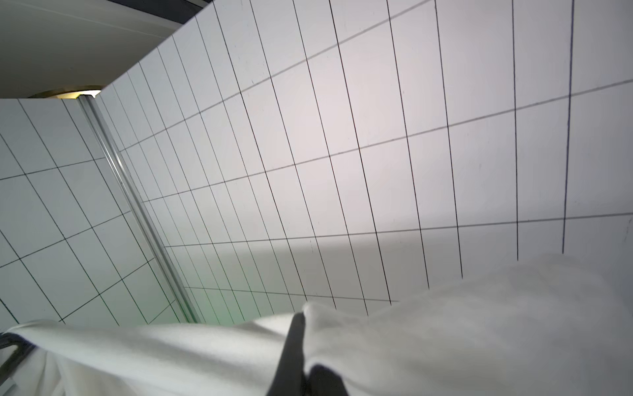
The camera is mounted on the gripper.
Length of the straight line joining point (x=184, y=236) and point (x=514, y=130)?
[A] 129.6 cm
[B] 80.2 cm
[B] 80.2 cm
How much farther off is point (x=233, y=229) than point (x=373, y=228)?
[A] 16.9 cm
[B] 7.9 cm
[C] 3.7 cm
[A] 16.9 cm
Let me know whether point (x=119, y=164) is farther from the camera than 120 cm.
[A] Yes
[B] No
[B] No
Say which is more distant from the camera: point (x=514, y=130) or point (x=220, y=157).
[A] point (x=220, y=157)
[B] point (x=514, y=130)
[A] point (x=220, y=157)
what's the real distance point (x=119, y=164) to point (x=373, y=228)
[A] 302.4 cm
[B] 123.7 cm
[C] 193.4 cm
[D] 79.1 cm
[D] 79.1 cm
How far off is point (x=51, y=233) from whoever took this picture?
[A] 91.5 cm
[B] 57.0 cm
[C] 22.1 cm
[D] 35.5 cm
[B] 57.0 cm
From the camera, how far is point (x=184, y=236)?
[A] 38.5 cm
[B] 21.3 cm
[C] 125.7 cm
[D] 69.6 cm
[D] 69.6 cm
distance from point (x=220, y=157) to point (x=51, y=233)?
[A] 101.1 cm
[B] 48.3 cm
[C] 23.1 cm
[B] 48.3 cm
